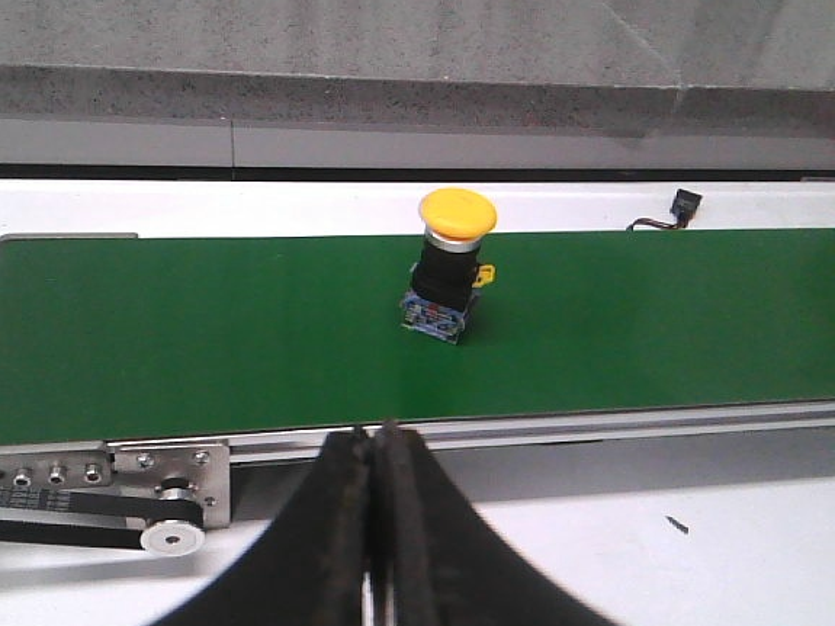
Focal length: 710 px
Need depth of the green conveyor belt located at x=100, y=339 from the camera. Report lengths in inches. Looking through the camera, the green conveyor belt located at x=100, y=339 is about 14.1in away.
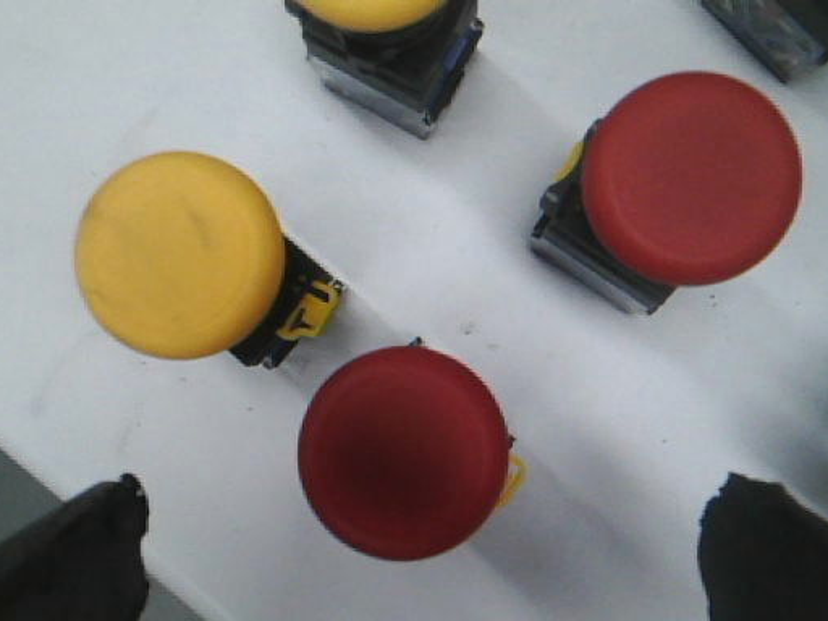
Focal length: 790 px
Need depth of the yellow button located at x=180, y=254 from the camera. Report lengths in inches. Looking through the camera, the yellow button located at x=180, y=254 is about 5.7in away.
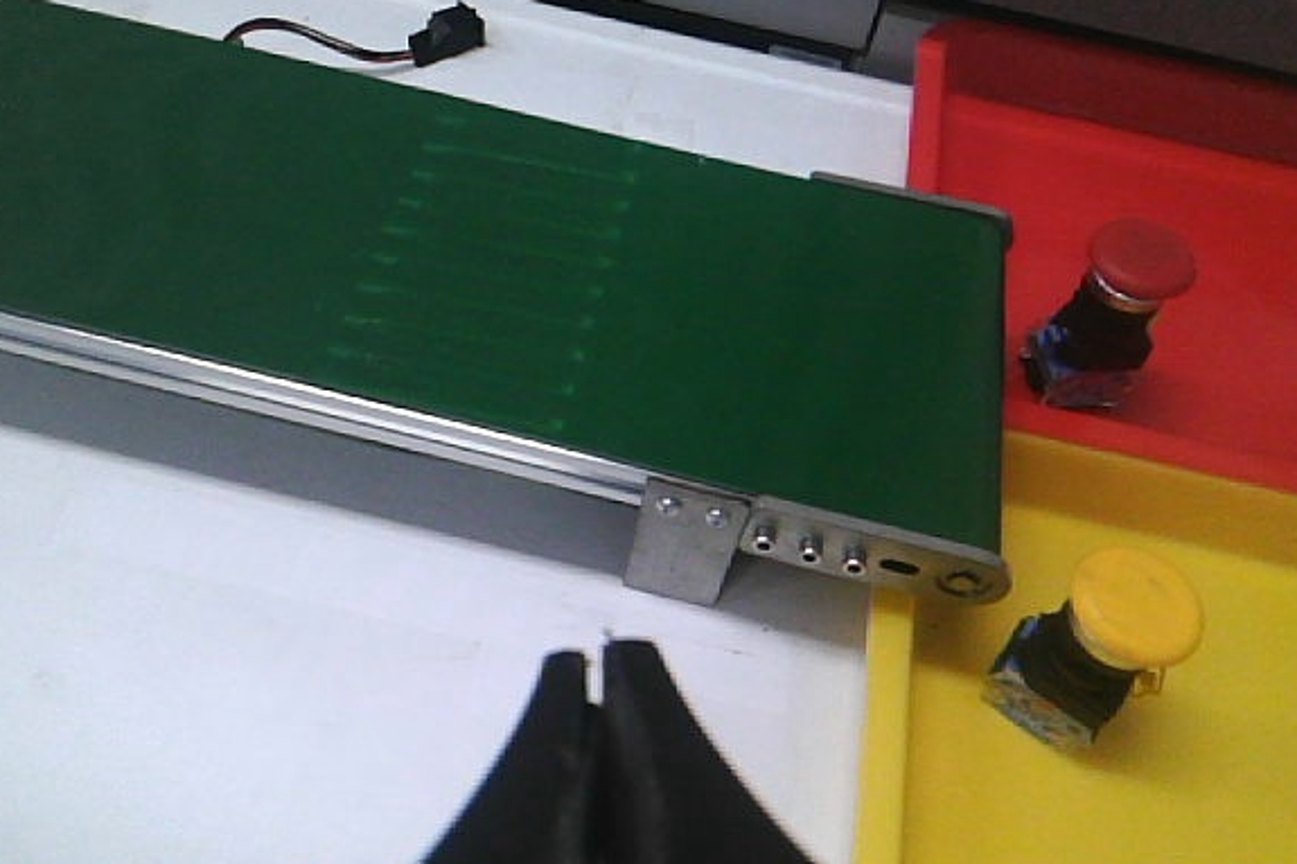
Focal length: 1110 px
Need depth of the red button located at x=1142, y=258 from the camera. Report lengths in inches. Looking through the camera, the red button located at x=1142, y=258 is about 15.7in away.
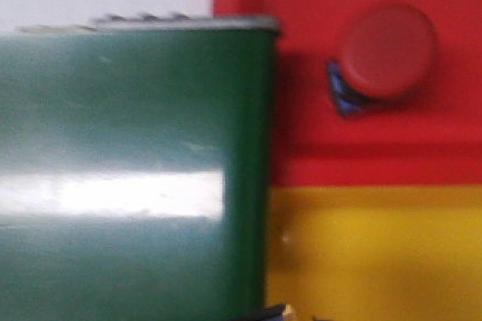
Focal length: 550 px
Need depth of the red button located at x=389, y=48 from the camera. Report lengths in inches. Looking through the camera, the red button located at x=389, y=48 is about 8.6in away.
